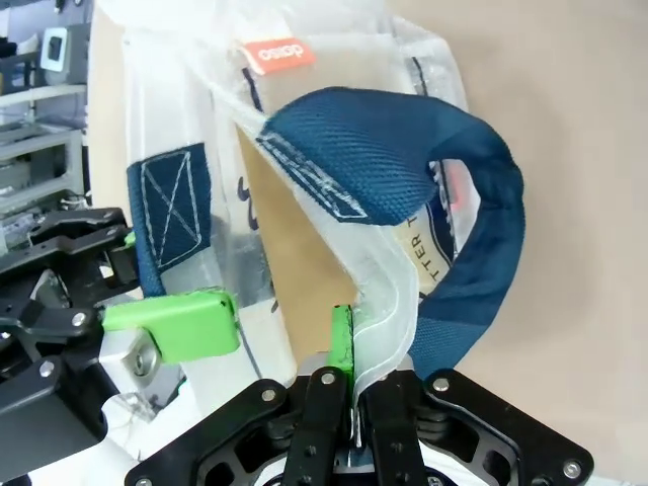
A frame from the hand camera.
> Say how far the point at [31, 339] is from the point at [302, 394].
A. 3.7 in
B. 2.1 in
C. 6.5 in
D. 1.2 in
A
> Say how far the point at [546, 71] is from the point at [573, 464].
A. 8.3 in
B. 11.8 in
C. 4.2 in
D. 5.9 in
B
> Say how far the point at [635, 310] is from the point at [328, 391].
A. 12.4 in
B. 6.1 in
A
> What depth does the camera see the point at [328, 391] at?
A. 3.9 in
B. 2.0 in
A
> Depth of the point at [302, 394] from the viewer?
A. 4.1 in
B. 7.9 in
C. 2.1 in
A
